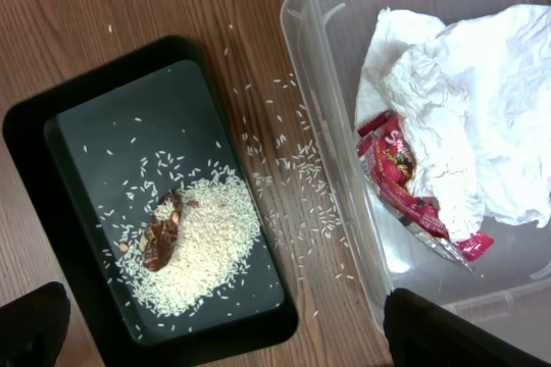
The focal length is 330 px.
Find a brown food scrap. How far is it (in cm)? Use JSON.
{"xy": [160, 234], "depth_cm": 29.4}
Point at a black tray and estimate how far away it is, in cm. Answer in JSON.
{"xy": [151, 87], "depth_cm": 29.6}
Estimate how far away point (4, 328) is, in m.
0.069
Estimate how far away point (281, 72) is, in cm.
28.6
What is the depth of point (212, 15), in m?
0.285
